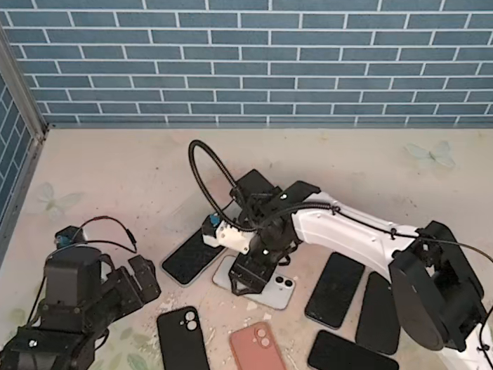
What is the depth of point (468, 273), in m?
0.619
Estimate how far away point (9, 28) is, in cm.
106.1
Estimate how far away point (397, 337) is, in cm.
90.3
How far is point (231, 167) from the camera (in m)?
1.154
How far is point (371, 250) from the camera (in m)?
0.631
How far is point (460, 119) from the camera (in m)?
1.268
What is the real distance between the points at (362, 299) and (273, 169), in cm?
35.3
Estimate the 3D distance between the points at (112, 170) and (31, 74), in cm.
27.8
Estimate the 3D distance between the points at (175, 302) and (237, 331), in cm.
12.7
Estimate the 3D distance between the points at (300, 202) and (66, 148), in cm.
72.6
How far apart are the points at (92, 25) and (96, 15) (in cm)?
2.8
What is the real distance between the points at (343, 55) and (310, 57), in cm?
7.2
